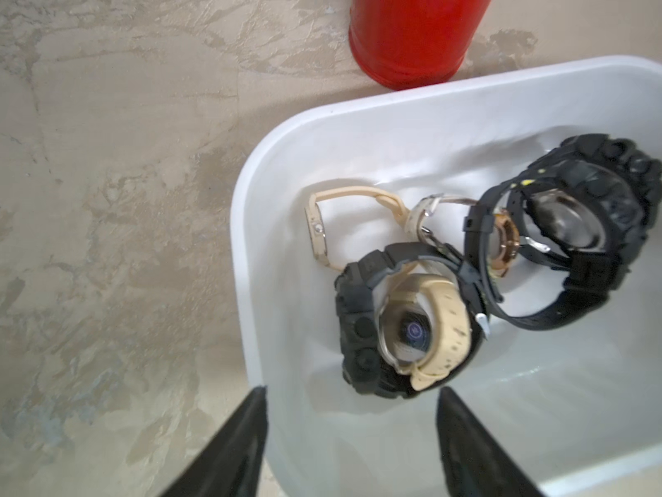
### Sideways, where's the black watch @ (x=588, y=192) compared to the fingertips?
112 mm right, roughly.

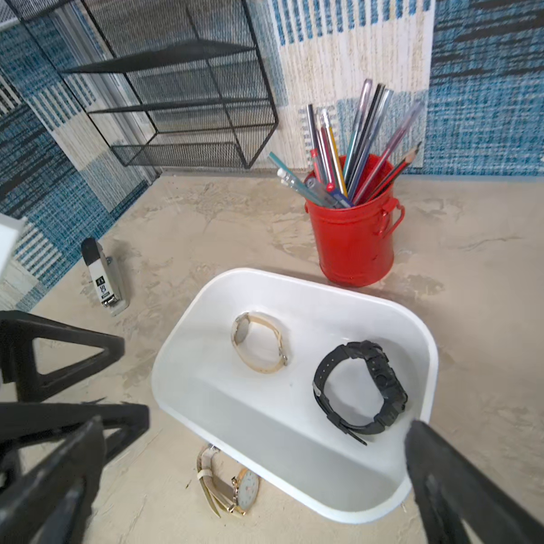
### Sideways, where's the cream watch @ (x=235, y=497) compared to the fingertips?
20 mm left, roughly.

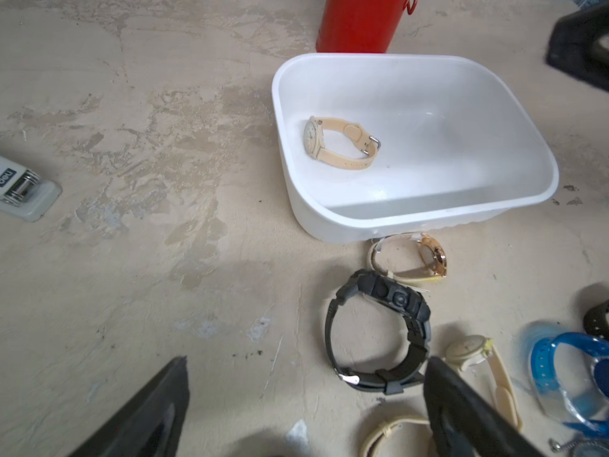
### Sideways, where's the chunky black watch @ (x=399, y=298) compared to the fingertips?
59 mm right, roughly.

